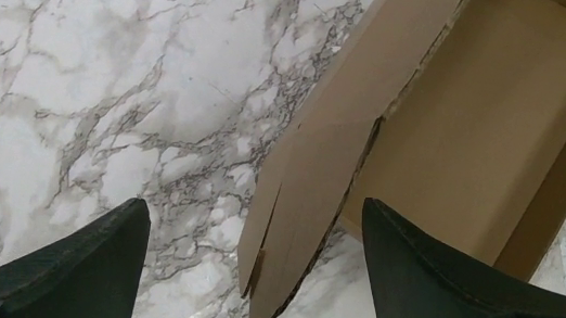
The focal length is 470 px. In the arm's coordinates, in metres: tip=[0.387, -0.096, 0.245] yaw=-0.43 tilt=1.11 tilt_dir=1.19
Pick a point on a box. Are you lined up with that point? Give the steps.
Box: at (455, 123)
Where the gripper would land if lowered vertically: (291, 243)
Offset right in the image ≈ 0.132 m
Offset up in the image ≈ 0.093 m
Image right, in the arm's axes = (cos(yaw), sin(yaw)) = (cos(-0.43), sin(-0.43)) = (0.909, -0.417)
Image up, in the arm's axes = (-sin(yaw), cos(yaw)) = (0.417, 0.909)
Move = offset right × image right + offset up × image up = 0.132 × (0.909, -0.417) + 0.093 × (0.417, 0.909) = (0.159, 0.029) m
Target = tip + move = (0.387, -0.096) + (0.159, 0.029) = (0.546, -0.067) m
Length of the move = √(0.159² + 0.029²) = 0.162 m
Lined up (within 0.02 m)? 0.162 ≥ 0.02, so no
